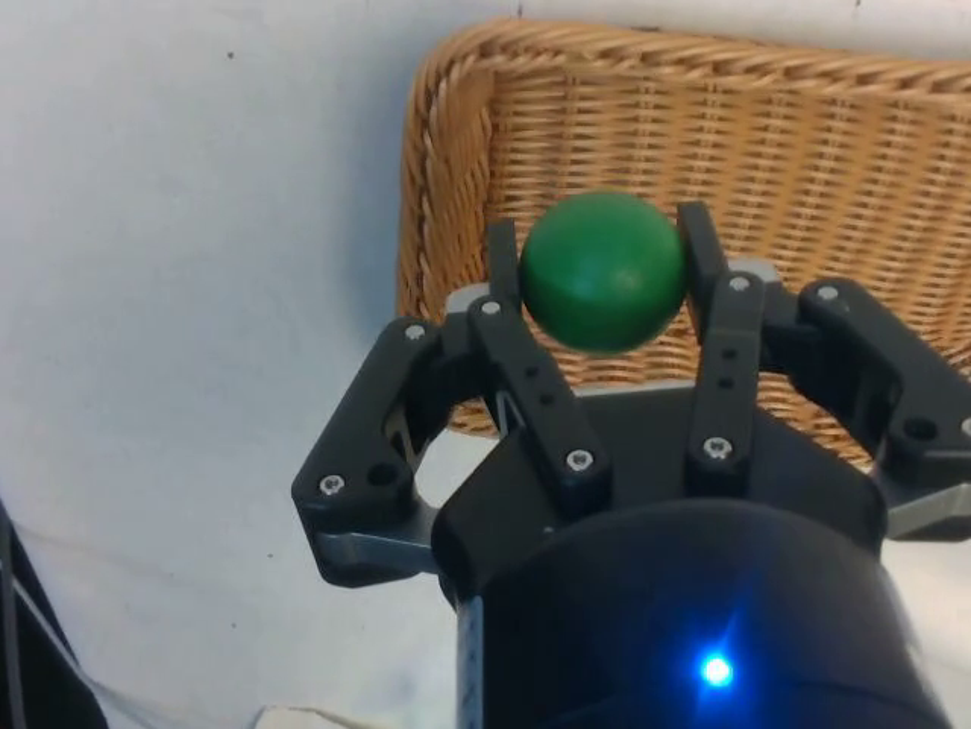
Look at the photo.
Of the brown wicker basket and the green ball, which is a longer way from the camera? Answer: brown wicker basket
need width of the green ball
Use cm. Leave out the unit. Answer: 3.6
